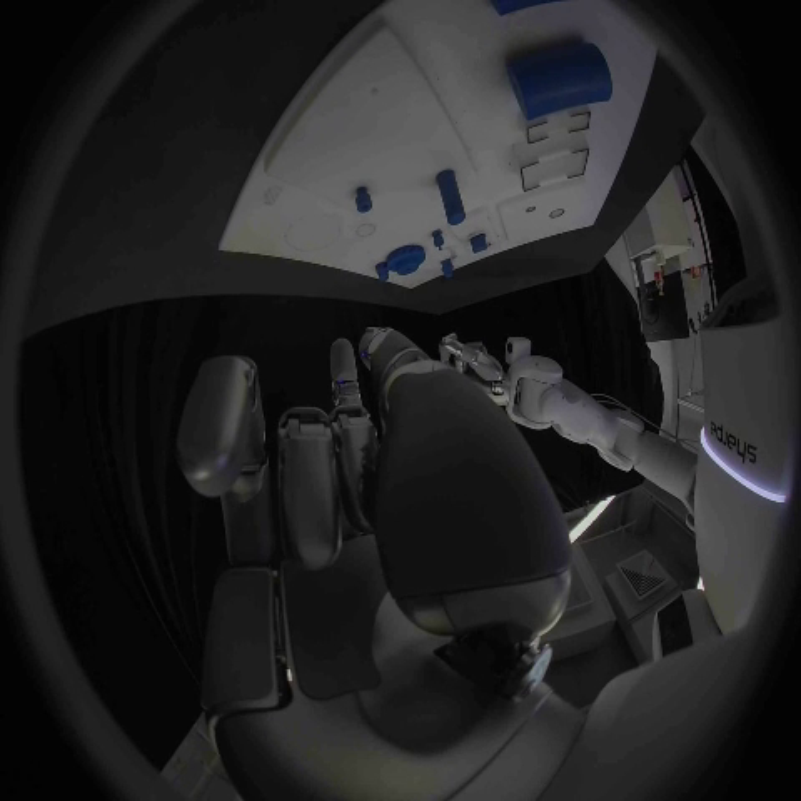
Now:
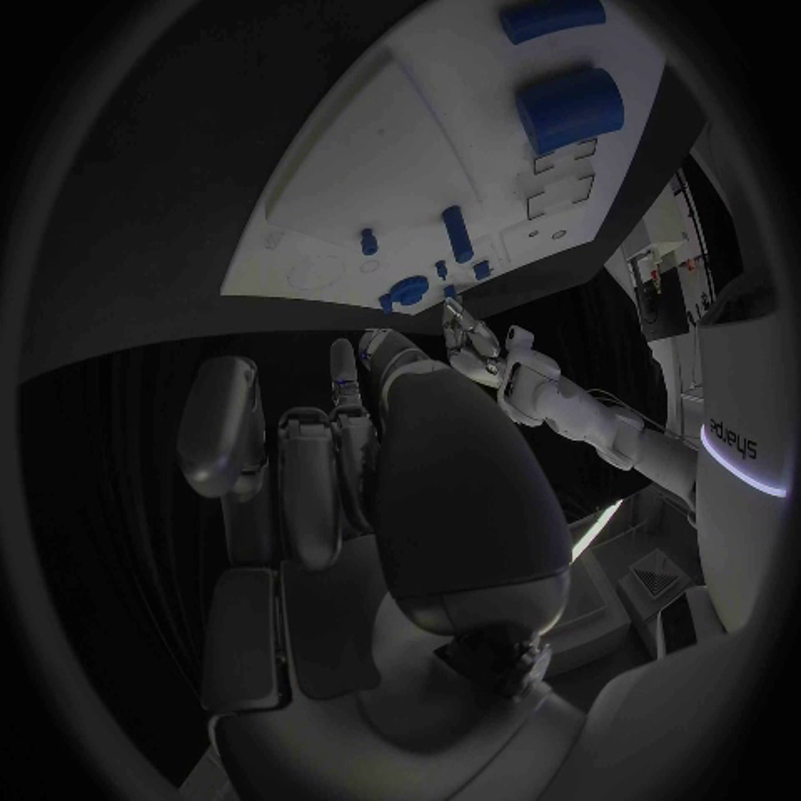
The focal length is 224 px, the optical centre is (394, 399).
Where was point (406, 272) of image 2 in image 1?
[402, 240]
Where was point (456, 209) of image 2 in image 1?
[450, 173]
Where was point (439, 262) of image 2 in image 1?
[436, 232]
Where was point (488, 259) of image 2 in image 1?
[484, 232]
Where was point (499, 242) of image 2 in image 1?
[496, 215]
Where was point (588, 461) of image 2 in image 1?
[582, 456]
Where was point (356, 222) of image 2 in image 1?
[351, 180]
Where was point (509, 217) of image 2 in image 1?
[505, 189]
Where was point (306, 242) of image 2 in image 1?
[303, 200]
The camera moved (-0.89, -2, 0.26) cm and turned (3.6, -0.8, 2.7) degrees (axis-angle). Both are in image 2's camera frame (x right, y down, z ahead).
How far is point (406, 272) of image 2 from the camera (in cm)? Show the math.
In image 1: (402, 240)
Lens distortion: too large to triangulate
Depth by eye: about 28.2 cm
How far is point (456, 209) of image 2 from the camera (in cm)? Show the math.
In image 1: (450, 173)
Lens distortion: too large to triangulate
Depth by eye: about 15.4 cm
